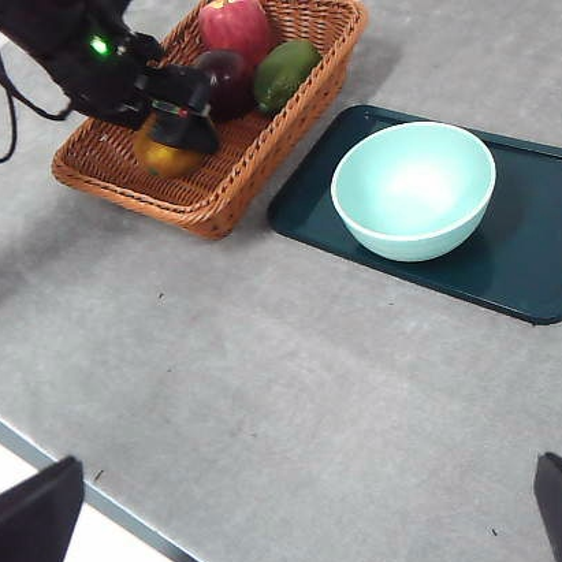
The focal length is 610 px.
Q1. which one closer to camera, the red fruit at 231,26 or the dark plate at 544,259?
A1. The dark plate.

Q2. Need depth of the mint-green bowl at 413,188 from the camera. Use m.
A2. 0.507 meters.

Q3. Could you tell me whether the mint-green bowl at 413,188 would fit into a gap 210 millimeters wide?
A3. Yes.

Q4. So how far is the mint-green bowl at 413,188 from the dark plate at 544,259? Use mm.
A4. 120 millimeters.

